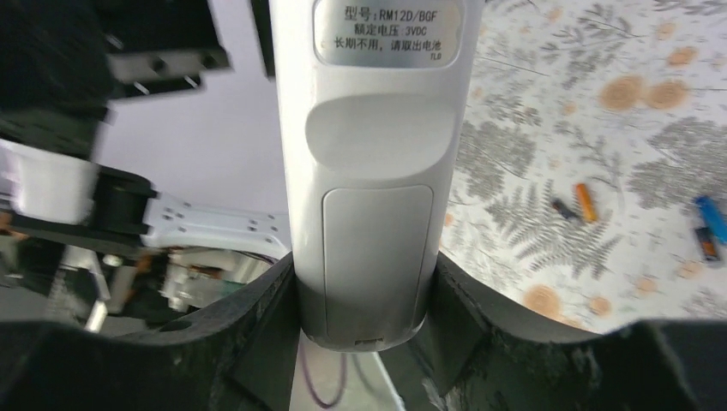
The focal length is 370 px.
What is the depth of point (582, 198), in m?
0.383
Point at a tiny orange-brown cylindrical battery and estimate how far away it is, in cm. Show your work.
Location: (581, 190)
Edges: (579, 184), (592, 222)
Span in pixels = √((592 - 579)² + (222 - 184)²) = 40 px
Real span ≈ 4.1 cm
Depth = focal length · real span / span in pixels = 370 · 4.1 / 40 = 37.9 cm
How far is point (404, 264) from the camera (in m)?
0.103
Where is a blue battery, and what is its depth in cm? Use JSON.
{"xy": [705, 203], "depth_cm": 30.5}
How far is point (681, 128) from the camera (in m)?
0.337
